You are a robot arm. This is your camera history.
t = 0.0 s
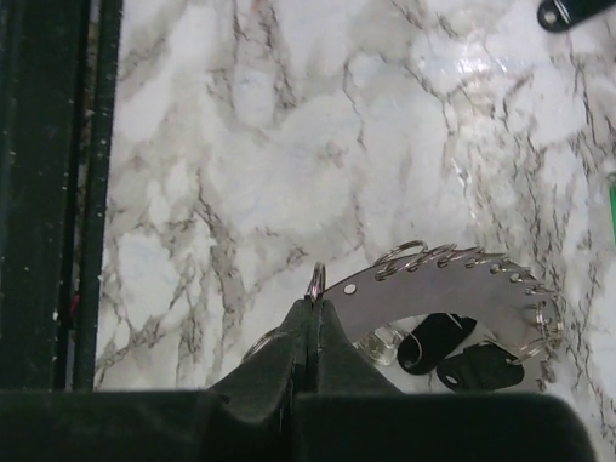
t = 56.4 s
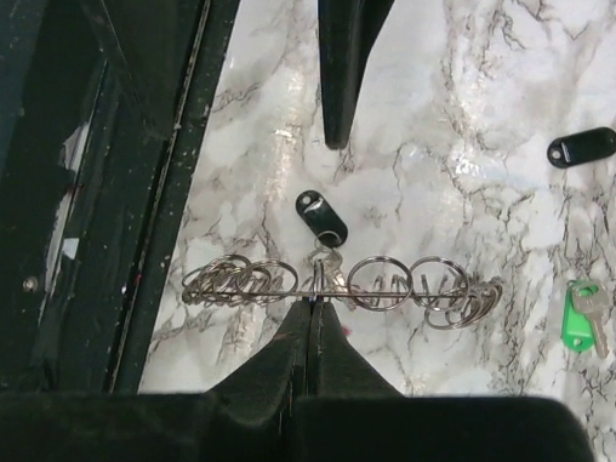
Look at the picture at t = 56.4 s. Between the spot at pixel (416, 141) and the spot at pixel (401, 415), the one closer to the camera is the spot at pixel (401, 415).
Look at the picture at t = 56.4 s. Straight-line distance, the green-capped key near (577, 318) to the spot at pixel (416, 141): 16.9 cm.
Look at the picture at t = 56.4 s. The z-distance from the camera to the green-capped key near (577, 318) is 31.8 cm.
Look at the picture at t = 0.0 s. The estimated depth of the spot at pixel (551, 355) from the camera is 22.8 cm.
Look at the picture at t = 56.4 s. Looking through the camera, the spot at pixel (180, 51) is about 38.2 cm away.
